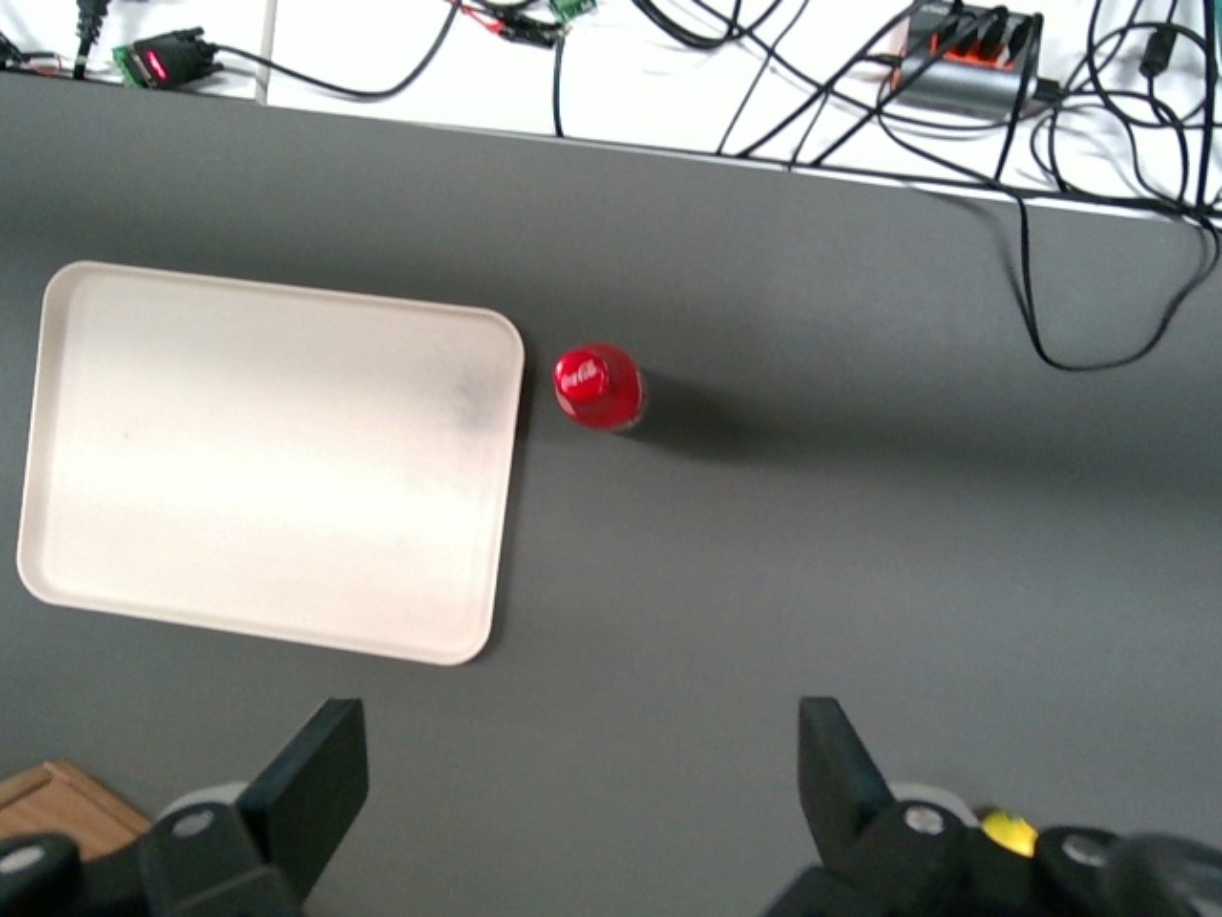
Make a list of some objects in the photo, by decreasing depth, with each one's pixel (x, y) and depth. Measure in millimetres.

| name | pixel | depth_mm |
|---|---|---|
| white rectangular tray | [285, 463] | 564 |
| brown wooden block | [58, 795] | 553 |
| black cable connector | [176, 60] | 551 |
| black cable connector | [548, 39] | 551 |
| black cable connector | [1156, 58] | 517 |
| black cable connector | [1047, 90] | 516 |
| gray electronic device | [957, 58] | 503 |

